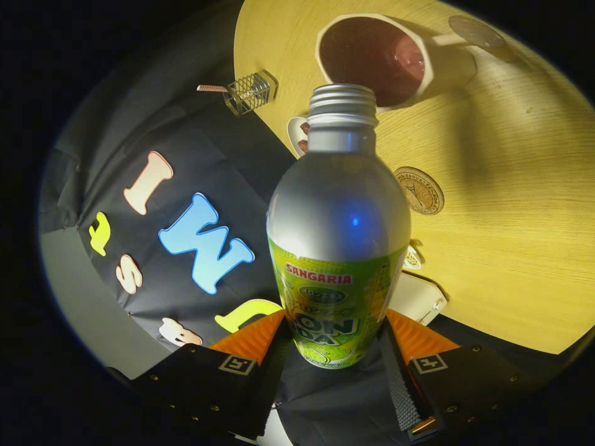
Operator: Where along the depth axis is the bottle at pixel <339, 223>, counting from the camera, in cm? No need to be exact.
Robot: 7
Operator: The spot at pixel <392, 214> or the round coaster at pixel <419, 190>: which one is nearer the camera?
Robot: spot at pixel <392, 214>
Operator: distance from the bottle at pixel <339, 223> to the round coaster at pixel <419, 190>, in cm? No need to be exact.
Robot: 30
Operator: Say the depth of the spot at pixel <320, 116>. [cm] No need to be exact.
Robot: 7
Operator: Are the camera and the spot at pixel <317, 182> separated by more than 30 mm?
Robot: Yes.
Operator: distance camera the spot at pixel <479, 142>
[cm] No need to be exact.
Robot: 14
